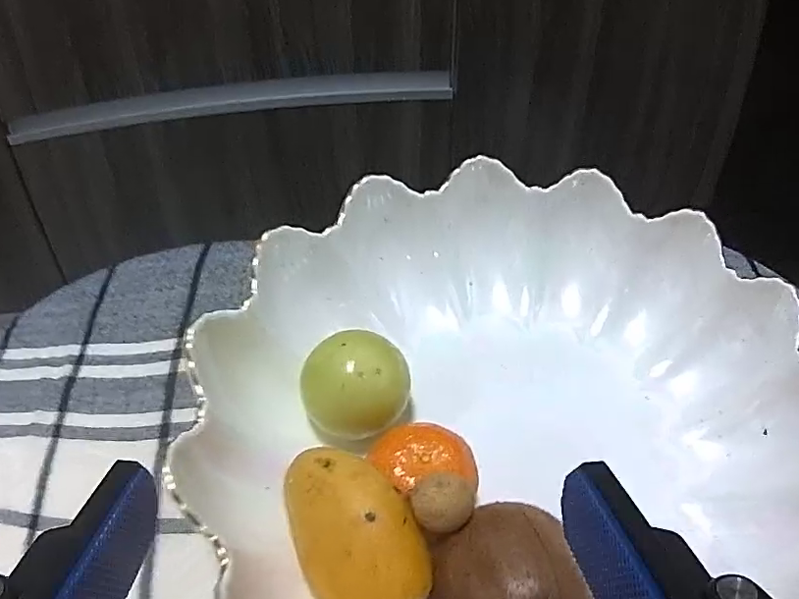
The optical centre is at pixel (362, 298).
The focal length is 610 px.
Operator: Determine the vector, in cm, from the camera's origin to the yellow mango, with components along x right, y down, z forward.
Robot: (0.0, 8.1, 18.7)
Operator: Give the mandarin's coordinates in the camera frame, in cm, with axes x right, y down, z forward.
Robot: (2.6, 5.7, 22.5)
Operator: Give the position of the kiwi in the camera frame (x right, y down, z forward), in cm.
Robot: (5.1, 9.0, 17.7)
